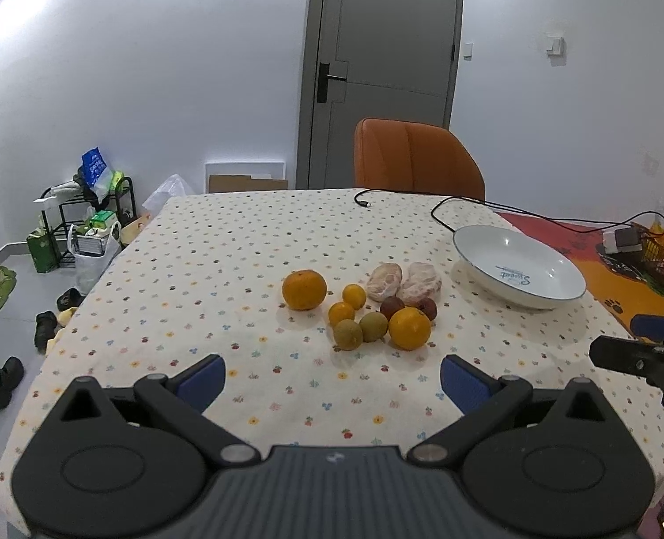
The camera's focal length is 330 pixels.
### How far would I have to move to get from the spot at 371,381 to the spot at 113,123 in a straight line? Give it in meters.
Approximately 2.03 metres.

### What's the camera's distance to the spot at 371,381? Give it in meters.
Approximately 0.25 metres.

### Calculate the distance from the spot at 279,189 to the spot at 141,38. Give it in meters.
Approximately 1.27 metres.

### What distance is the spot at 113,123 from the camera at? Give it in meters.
Approximately 1.47 metres.

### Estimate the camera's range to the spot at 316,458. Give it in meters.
Approximately 0.06 metres.

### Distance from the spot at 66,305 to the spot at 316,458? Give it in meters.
Approximately 1.85 metres.

